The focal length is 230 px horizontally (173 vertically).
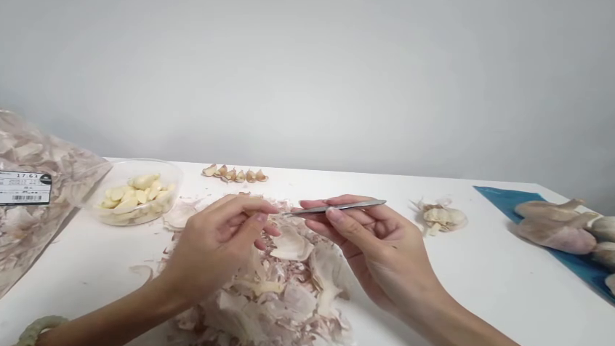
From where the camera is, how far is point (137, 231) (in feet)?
0.831

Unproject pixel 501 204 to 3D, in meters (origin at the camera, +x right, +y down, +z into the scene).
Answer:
(0.323, 0.070, 0.518)

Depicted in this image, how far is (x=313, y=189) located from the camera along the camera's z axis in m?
0.433

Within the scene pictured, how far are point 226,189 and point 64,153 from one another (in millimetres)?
237

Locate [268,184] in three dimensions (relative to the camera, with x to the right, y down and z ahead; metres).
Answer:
(-0.071, 0.028, 0.411)

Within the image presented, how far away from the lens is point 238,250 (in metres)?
0.173

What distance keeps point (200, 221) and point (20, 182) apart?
20.9 centimetres

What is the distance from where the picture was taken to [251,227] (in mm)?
191

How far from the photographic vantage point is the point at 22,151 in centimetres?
17.6

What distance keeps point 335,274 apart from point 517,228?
31.8 cm

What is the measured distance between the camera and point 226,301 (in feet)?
0.628

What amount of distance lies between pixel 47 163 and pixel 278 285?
31.2 cm

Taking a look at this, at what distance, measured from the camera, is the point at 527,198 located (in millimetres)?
555

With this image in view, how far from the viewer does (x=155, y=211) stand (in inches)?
10.14

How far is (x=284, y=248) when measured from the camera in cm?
26.8

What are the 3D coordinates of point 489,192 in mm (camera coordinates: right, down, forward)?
(327, 46, 550)
